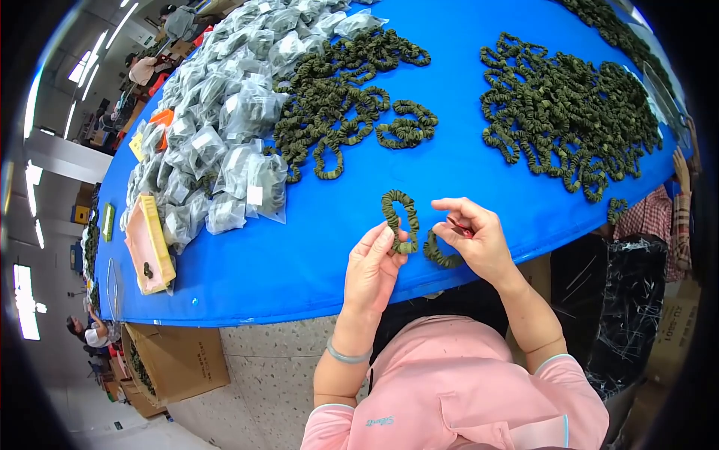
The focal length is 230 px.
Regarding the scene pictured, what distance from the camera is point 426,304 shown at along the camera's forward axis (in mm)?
520

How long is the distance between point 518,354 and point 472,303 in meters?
0.172

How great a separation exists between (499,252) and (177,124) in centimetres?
73.8

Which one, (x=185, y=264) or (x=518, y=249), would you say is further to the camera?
(x=185, y=264)

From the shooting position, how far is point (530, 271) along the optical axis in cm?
62.2

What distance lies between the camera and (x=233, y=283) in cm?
43.2

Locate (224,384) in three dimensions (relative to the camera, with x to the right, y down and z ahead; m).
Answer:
(-1.051, 1.232, 1.274)

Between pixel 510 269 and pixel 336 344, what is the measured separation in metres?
0.254

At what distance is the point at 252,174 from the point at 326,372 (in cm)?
37.8

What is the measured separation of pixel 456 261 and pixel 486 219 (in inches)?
3.40

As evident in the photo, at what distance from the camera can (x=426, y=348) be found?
0.338 meters

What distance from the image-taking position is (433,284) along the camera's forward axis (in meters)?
0.336

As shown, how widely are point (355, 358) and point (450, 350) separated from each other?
6.23 inches

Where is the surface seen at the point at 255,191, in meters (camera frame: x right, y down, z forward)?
(-0.191, -0.069, 0.397)

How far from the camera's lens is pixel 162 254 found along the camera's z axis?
1.362ft

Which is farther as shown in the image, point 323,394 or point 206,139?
point 206,139

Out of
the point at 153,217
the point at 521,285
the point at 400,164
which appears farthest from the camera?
the point at 153,217

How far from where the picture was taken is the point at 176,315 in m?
0.521

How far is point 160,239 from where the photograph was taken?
0.423 metres

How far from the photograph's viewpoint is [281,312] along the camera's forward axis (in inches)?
15.61

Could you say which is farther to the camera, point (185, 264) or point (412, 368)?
point (185, 264)

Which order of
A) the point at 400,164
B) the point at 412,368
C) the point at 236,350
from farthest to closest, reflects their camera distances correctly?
the point at 236,350 → the point at 400,164 → the point at 412,368

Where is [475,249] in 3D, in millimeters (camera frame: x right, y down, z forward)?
(132, 24, 235)
